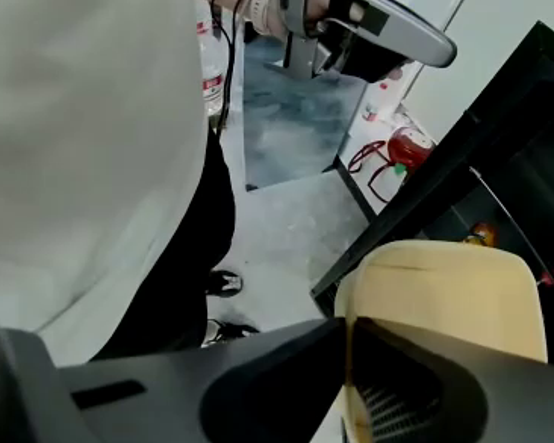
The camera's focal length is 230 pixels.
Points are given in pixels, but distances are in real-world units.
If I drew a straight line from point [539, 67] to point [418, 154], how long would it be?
As the crow flies, point [539, 67] to point [418, 154] is 30.5 inches.
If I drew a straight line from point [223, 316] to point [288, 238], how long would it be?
As the crow flies, point [223, 316] to point [288, 238] is 18.4 inches.
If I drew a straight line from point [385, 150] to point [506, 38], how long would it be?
As the crow flies, point [385, 150] to point [506, 38] is 26.9 inches.
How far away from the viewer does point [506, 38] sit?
Along the camera's viewing axis, point [506, 38] is 14.5 inches out.
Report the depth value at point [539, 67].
The depth of point [539, 67] is 3.2 inches.
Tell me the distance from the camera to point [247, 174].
From the lens, point [247, 174] is about 45.2 inches away.
